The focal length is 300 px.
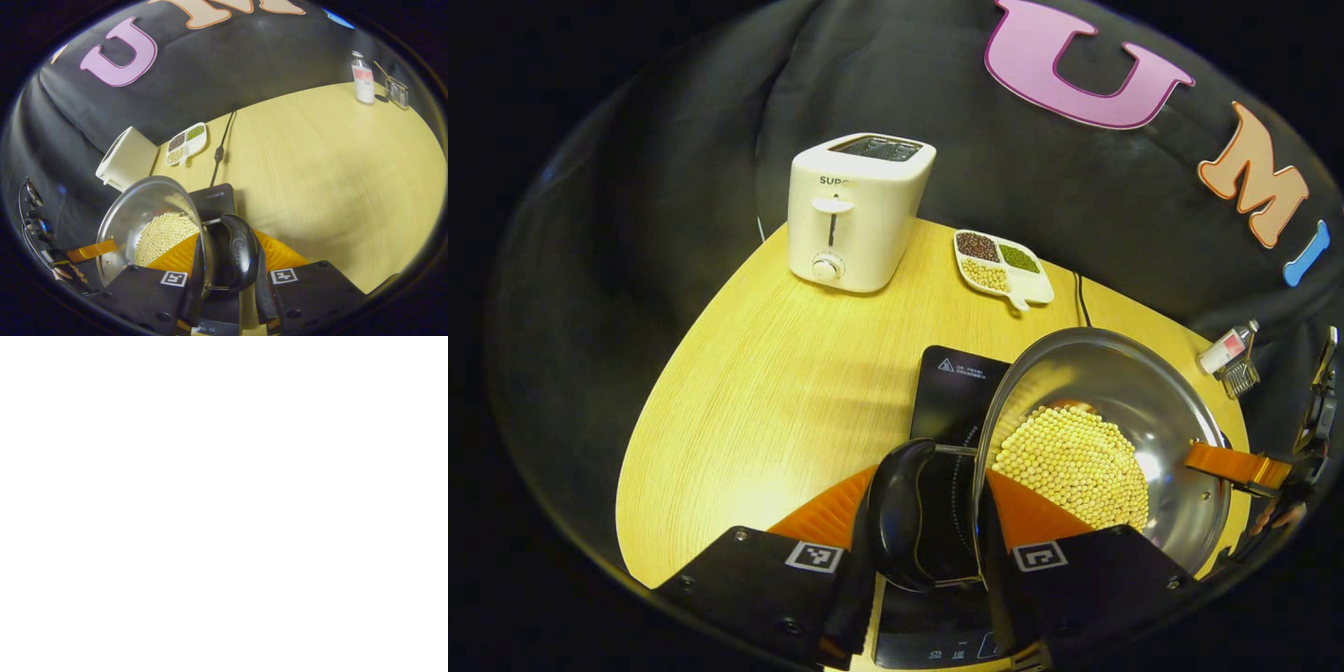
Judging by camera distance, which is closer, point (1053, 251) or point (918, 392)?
point (918, 392)

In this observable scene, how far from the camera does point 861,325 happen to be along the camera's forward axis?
0.311 meters

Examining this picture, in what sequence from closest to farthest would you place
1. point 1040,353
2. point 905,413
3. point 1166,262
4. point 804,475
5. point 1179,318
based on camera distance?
point 1040,353 → point 804,475 → point 905,413 → point 1166,262 → point 1179,318

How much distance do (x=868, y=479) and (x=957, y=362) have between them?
5.89 inches

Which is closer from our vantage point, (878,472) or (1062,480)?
(878,472)

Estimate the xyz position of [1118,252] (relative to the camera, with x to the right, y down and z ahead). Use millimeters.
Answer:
(391, -177, 407)

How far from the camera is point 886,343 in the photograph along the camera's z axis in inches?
11.90

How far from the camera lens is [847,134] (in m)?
0.354

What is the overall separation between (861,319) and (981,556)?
27.6cm

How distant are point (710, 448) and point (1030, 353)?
0.254 m

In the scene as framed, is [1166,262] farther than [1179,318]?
No

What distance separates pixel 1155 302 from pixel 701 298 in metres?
0.936

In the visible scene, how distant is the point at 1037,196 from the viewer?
1.247 ft

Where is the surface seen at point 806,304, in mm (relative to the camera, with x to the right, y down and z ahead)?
(-98, -39, 316)

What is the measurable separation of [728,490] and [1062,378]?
278 mm

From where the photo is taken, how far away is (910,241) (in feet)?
1.411

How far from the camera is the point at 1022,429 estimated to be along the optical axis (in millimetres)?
189

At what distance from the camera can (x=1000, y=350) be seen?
0.328 m

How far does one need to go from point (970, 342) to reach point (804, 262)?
0.212m

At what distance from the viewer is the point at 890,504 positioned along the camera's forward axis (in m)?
0.097

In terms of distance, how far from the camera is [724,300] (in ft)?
0.979

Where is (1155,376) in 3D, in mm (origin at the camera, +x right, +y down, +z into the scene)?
(216, 38, 177)

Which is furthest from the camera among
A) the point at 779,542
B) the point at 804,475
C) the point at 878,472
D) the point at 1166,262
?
the point at 1166,262
